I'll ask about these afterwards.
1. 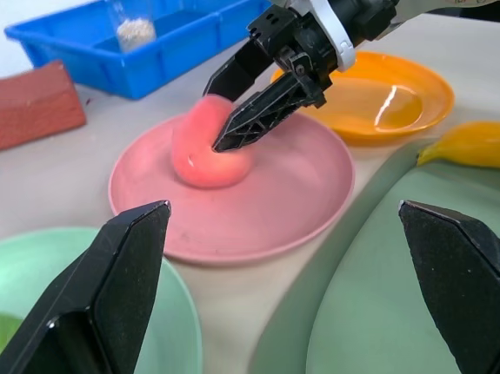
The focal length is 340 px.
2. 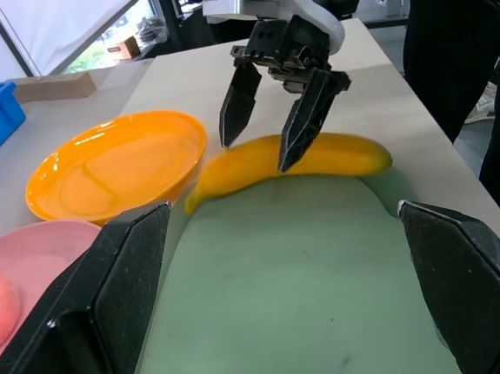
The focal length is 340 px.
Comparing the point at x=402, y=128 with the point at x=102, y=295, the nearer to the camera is the point at x=102, y=295.
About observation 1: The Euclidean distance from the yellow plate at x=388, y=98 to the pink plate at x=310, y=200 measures 20.4 cm.
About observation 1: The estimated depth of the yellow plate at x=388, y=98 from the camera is 39.4 cm.
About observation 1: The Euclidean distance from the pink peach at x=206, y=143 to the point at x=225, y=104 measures 3.6 cm.
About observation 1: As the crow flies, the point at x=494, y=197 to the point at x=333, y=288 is 15.7 cm.
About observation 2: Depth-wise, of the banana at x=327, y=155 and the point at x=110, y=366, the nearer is the point at x=110, y=366.
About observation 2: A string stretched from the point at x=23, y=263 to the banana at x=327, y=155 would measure 27.5 cm.
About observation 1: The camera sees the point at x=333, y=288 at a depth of 20.9 cm.
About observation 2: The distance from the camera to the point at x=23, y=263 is 29.5 cm.
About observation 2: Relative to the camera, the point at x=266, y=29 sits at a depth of 25.2 cm.
